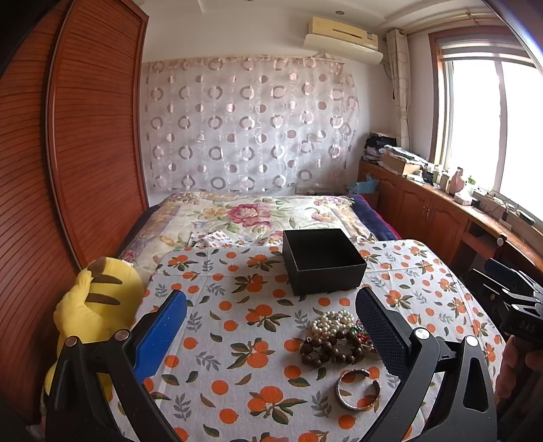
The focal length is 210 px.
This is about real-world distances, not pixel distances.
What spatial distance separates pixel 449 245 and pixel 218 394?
158.1 cm

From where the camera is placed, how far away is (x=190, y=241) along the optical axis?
943mm

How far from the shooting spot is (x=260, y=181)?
7.213 feet

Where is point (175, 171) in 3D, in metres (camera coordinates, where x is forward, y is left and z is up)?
(2.004, 1.026, 0.644)

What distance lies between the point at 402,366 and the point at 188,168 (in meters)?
2.283

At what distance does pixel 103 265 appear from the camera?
1.399 ft

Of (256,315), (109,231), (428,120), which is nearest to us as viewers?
(256,315)

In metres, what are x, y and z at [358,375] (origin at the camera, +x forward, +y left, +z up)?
(0.208, -0.114, -0.188)

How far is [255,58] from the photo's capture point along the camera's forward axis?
155.6 cm

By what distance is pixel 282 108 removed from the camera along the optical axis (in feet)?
6.063

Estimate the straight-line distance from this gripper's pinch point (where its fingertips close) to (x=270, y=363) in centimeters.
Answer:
17.0

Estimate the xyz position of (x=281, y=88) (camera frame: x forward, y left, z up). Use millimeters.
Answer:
(1740, -100, 1435)

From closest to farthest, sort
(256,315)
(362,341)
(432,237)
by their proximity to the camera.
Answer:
1. (362,341)
2. (256,315)
3. (432,237)

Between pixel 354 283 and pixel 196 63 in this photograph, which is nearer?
pixel 354 283

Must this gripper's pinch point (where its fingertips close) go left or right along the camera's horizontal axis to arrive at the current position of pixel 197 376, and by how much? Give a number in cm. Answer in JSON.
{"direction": "left", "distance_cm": 9.4}

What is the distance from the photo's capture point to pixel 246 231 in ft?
3.578

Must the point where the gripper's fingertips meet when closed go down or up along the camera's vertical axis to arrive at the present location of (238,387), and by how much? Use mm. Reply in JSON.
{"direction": "down", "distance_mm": 154}

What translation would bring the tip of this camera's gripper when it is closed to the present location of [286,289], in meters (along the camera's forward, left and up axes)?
(0.224, -0.027, -0.067)

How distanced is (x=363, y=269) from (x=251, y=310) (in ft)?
0.653

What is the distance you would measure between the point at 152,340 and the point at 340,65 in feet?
8.323

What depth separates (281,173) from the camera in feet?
7.176

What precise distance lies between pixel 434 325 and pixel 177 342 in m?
0.423

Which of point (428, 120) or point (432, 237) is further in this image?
point (428, 120)

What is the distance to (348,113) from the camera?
190.5 centimetres

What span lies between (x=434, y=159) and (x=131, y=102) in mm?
2489

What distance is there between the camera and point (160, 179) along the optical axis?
6.589ft

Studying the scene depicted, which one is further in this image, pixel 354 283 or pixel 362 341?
pixel 354 283
